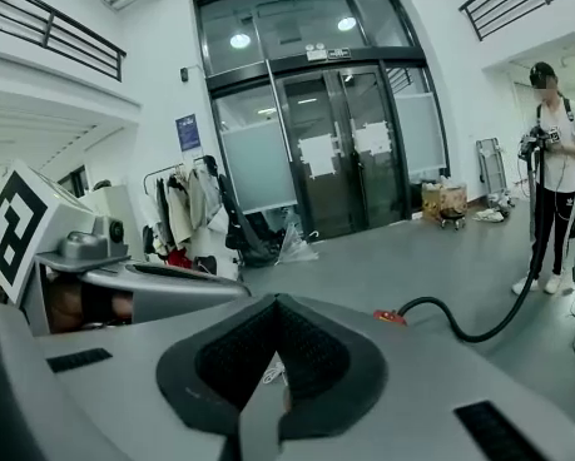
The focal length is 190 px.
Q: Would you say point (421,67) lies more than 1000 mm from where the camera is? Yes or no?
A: yes
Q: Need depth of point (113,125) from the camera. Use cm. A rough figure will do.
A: Estimated at 180 cm.
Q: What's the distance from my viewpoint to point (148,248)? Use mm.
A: Depth: 2097 mm.
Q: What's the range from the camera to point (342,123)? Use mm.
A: 2317 mm.
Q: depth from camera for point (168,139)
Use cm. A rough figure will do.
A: About 205 cm from the camera.
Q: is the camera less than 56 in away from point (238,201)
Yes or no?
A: no
